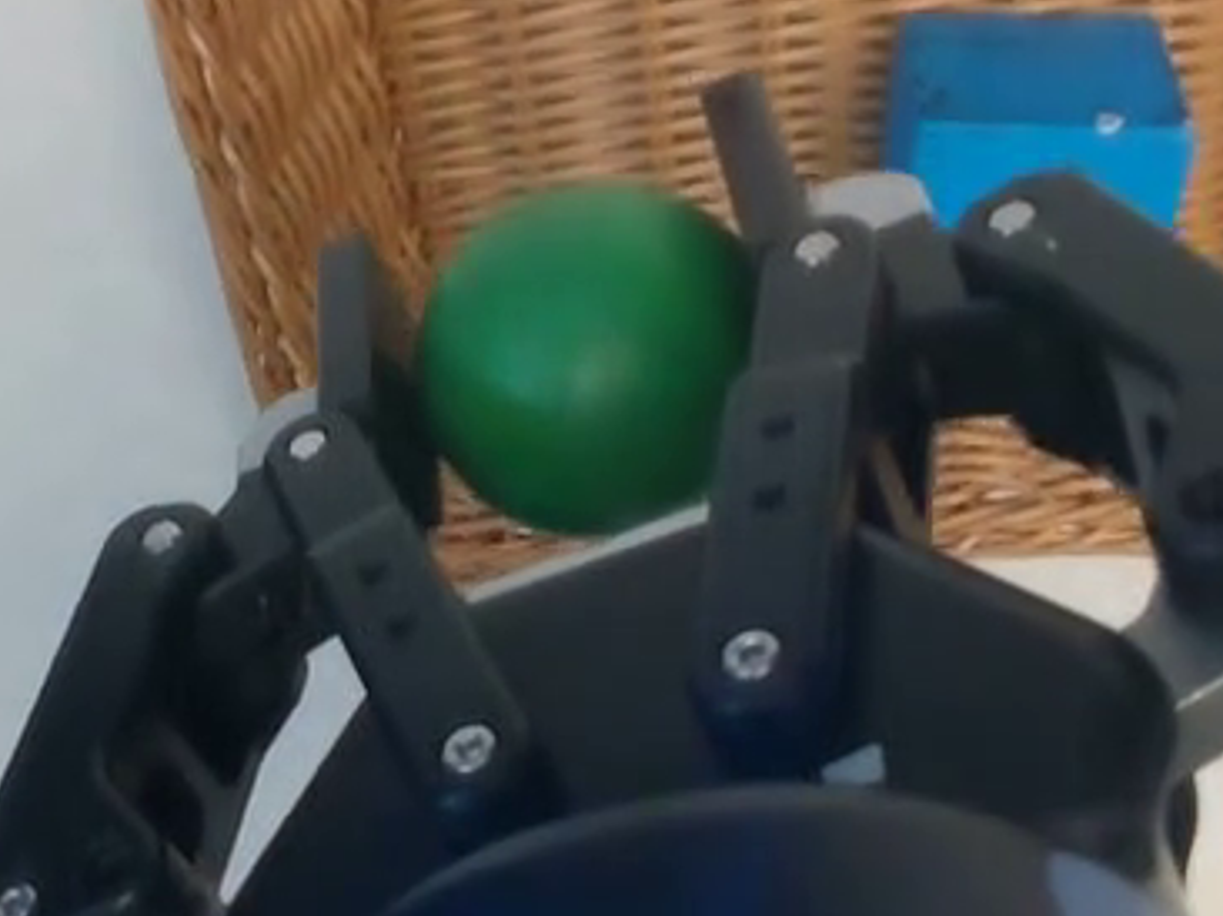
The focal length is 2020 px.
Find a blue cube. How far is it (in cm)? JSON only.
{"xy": [1004, 95], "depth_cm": 39.3}
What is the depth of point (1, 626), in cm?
60.4
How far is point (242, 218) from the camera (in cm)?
42.9
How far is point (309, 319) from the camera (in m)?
0.445
